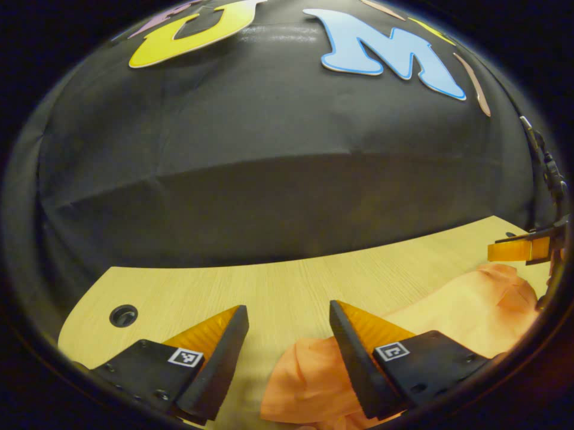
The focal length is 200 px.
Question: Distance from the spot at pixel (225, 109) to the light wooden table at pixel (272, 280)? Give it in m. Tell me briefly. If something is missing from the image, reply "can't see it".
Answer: Estimated: 0.325 m.

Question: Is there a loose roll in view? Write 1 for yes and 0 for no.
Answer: 0

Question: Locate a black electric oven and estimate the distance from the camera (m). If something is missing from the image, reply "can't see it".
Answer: can't see it

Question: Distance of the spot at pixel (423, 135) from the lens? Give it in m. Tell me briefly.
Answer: Close to 0.288 m.

